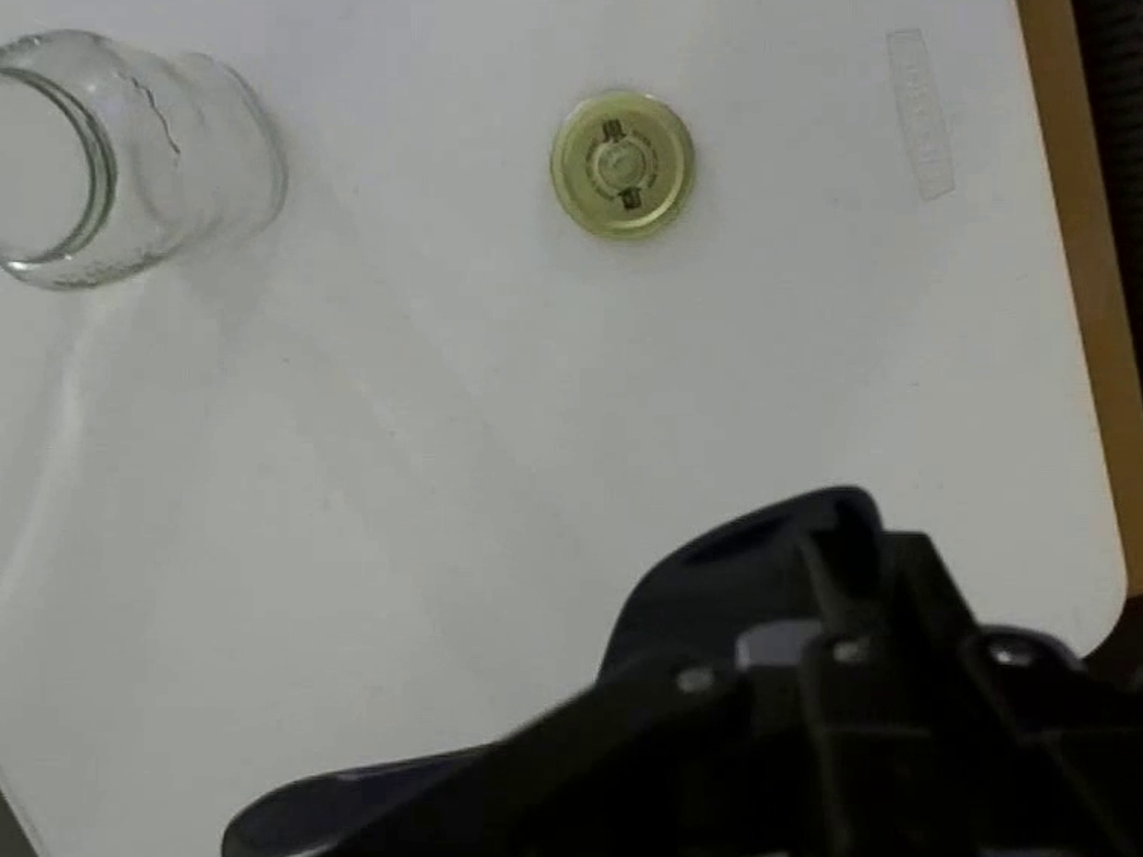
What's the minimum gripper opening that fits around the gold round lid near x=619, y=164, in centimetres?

6.6 centimetres.

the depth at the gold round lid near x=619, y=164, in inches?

20.4 inches.

